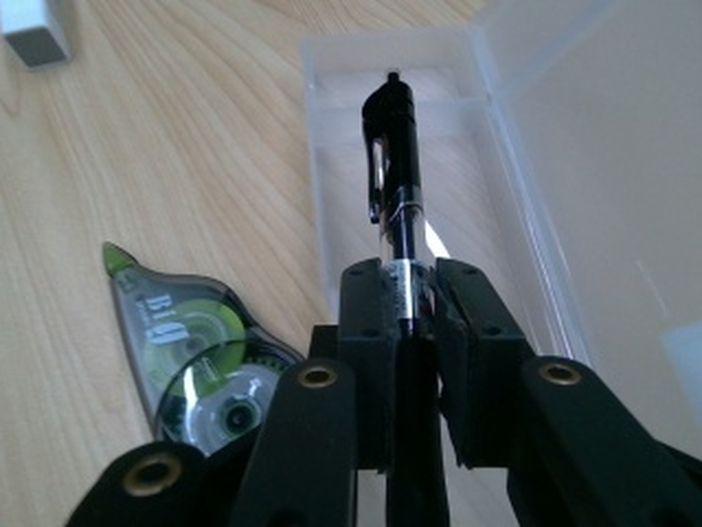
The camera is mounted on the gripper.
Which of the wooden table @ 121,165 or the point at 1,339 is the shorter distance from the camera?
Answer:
The point at 1,339
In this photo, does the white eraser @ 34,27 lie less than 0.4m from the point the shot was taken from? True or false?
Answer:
True
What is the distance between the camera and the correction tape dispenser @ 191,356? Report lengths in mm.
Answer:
145mm
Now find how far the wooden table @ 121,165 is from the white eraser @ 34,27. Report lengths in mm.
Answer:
72mm
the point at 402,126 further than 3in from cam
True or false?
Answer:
True
